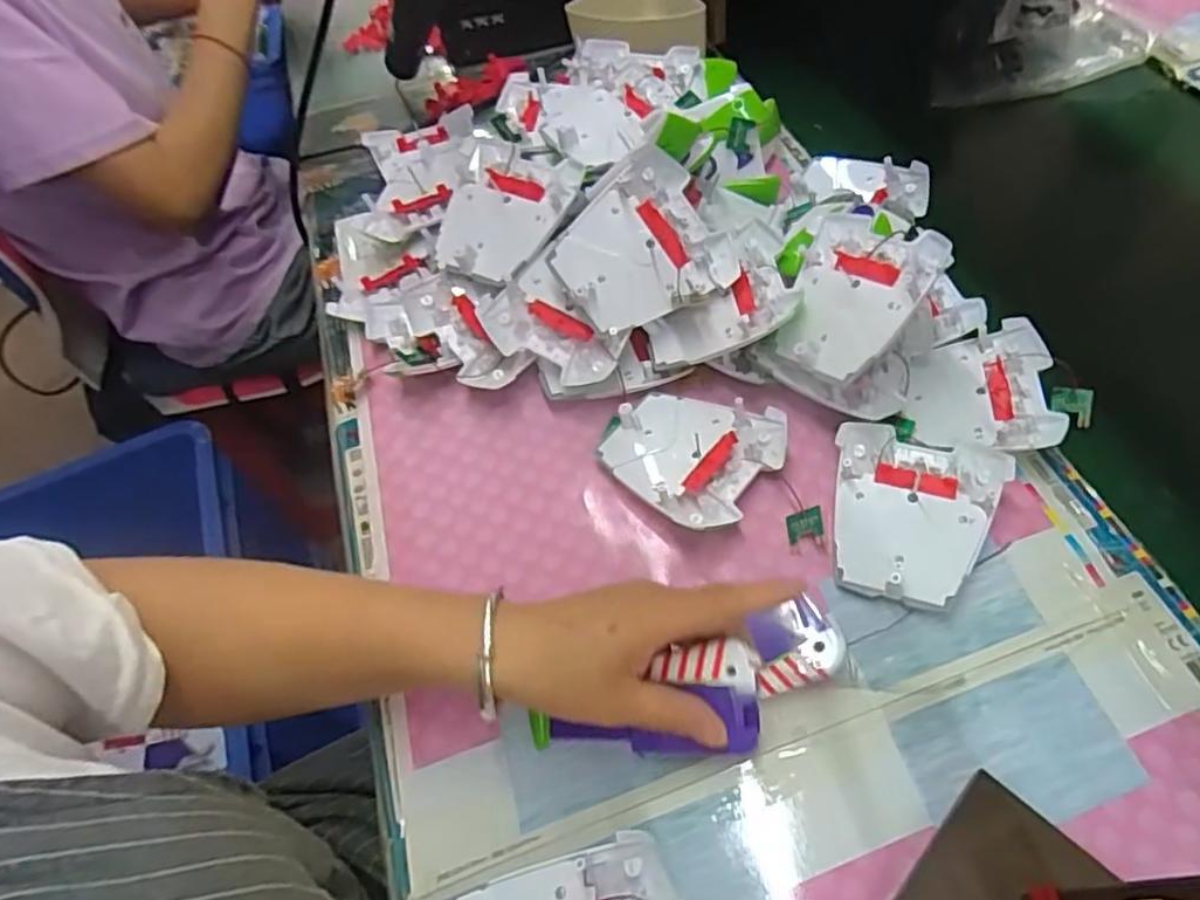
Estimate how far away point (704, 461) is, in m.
0.46
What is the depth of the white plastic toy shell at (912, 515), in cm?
43.5
